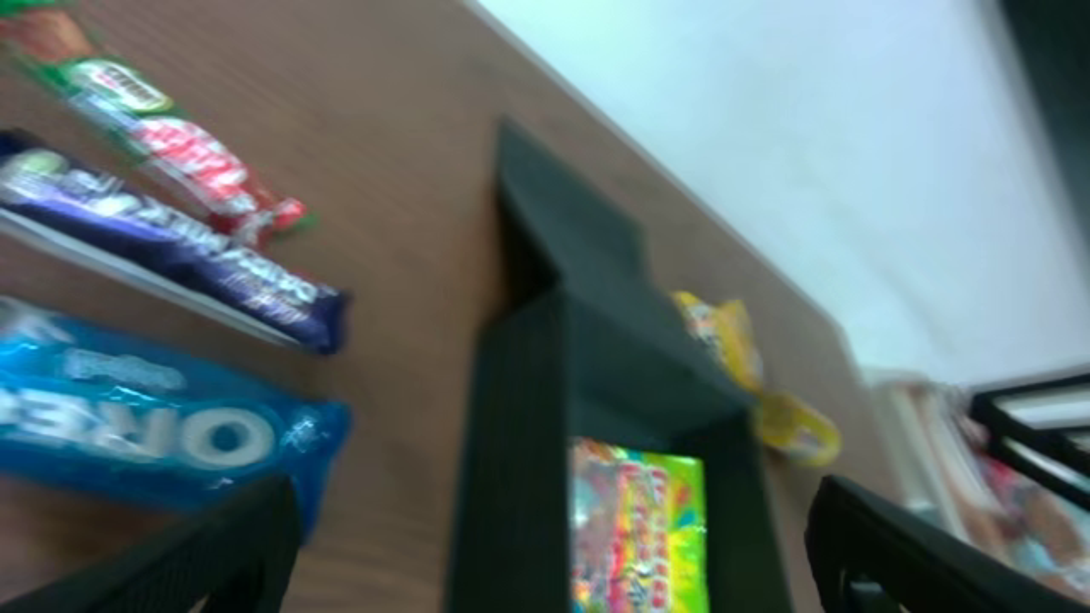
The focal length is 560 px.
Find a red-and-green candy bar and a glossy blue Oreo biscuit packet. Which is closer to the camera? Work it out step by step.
Red-and-green candy bar: pixel (89, 75), depth ~ 22.0 cm
Glossy blue Oreo biscuit packet: pixel (138, 424), depth ~ 17.1 cm
Comparison: 17.1 < 22.0
Closer to the camera: glossy blue Oreo biscuit packet
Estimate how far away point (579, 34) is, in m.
0.591
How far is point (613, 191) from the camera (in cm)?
58.1
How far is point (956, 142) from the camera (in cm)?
71.9
